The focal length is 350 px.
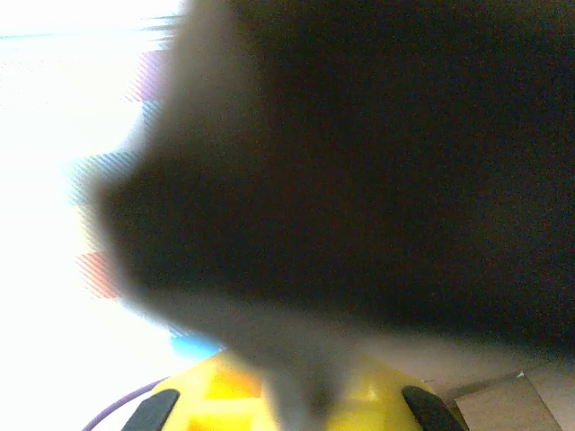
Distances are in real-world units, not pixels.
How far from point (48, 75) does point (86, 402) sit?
58.9 cm

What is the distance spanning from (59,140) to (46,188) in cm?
8.6

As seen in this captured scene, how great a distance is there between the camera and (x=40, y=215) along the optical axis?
24.15 inches

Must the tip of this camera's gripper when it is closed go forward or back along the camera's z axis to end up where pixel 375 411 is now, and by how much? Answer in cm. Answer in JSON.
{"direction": "back", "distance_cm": 3.5}

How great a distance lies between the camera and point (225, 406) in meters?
0.06

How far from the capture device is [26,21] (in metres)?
0.56

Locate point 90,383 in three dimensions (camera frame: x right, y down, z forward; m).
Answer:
(-0.357, 0.309, 0.646)

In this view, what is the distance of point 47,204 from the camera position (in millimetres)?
613

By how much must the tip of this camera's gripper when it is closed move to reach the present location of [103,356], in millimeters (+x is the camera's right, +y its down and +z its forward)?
(-333, 222, 553)

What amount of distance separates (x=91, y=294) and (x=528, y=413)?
65.3 centimetres

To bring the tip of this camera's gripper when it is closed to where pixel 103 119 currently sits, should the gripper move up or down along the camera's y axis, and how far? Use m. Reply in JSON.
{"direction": "up", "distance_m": 0.206}

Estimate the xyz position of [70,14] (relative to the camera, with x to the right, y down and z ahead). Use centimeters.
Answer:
(-34.1, -32.4, 56.0)

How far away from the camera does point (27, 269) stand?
61.6cm

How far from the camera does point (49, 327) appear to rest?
630 mm

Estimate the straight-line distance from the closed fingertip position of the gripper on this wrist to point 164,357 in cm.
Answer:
65.4

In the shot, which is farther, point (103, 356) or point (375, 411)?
point (103, 356)

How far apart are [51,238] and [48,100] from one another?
240 mm

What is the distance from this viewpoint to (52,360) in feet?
2.08

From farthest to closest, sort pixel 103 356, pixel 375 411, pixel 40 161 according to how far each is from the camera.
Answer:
pixel 103 356
pixel 40 161
pixel 375 411

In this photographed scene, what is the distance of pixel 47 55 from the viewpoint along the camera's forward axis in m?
0.59

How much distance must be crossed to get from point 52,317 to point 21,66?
437 millimetres

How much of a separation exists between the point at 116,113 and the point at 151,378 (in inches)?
19.33

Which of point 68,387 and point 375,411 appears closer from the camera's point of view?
point 375,411

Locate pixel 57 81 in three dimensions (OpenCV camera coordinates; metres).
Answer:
(-0.387, -0.233, 0.600)

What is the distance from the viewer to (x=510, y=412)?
216 millimetres

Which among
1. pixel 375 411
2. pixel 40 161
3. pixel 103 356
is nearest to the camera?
pixel 375 411
